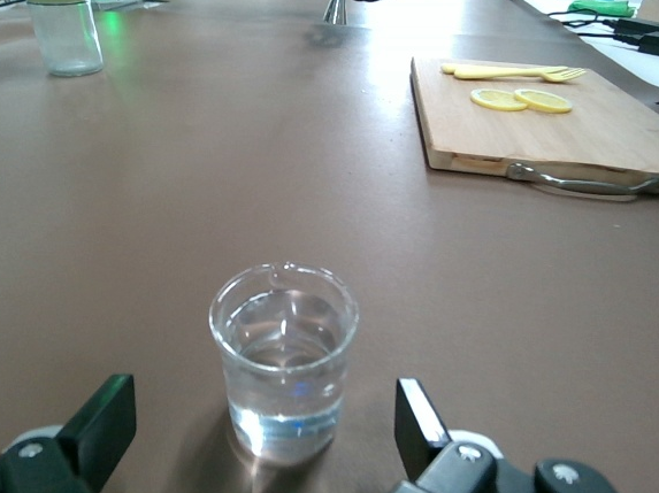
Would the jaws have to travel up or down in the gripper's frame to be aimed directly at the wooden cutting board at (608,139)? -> Up.
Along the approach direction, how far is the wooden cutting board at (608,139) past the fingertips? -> 0.234 meters.
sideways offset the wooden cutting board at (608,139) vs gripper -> Right 0.285 meters.
